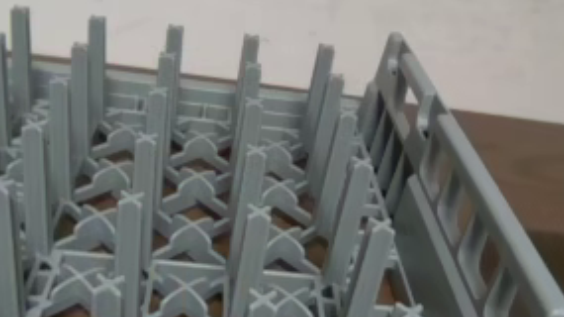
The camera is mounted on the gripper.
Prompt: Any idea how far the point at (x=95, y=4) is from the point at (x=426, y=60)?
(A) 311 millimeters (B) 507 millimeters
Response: (A) 311 millimeters

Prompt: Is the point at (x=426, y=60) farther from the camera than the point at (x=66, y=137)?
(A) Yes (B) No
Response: (A) Yes

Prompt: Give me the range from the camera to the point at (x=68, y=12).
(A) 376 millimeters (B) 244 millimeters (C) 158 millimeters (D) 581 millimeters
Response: (D) 581 millimeters

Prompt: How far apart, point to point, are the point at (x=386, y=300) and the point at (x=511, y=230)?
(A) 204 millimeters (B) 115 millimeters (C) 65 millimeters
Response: (B) 115 millimeters

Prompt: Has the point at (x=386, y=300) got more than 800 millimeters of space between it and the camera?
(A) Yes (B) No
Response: (B) No

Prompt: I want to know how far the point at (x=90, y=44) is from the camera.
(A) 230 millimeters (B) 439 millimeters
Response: (B) 439 millimeters

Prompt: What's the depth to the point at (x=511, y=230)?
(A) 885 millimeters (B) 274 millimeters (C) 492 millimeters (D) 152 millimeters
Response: (B) 274 millimeters

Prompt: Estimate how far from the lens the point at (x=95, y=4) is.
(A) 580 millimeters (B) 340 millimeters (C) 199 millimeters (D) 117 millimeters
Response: (A) 580 millimeters

